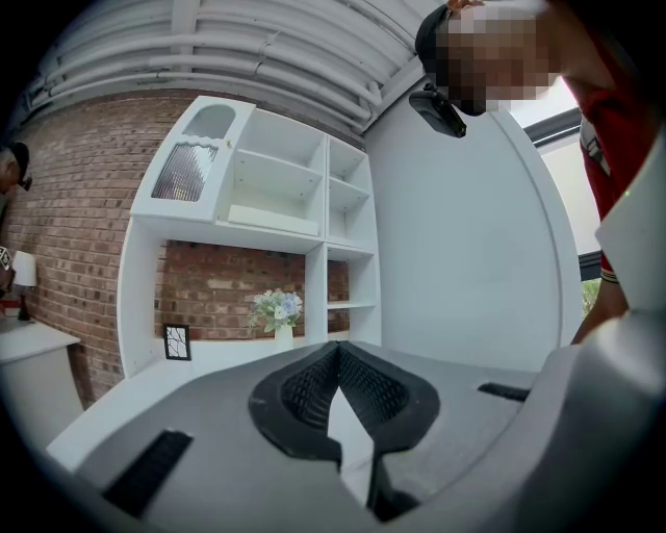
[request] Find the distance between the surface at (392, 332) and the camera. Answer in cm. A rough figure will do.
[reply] Roughly 102 cm from the viewpoint.
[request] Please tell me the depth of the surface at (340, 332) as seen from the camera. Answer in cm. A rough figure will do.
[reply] It's 87 cm away.
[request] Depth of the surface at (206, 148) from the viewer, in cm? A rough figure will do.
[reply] Depth: 41 cm.
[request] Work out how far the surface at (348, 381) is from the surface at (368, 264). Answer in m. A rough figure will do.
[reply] They're about 0.73 m apart.
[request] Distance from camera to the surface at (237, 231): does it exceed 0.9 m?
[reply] No.
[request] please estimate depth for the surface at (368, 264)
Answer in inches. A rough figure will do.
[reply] Approximately 31 in.
